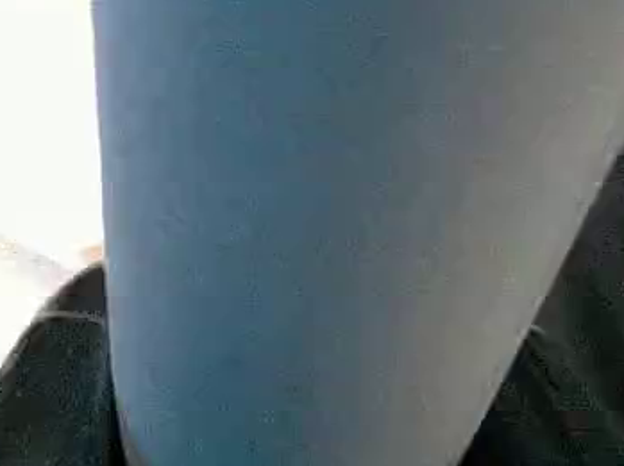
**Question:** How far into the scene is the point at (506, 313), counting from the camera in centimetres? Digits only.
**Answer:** 6.4

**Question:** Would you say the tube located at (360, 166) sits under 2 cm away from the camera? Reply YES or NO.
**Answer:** NO

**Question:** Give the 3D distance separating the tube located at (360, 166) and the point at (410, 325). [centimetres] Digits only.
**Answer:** 1.6

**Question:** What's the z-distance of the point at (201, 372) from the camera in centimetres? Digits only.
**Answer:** 6.2

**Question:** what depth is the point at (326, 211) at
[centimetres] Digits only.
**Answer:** 5.2

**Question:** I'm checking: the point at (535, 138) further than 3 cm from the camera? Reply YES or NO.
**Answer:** YES

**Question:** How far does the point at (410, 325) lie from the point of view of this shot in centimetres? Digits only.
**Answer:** 5.9

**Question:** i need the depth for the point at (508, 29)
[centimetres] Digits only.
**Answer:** 4.6

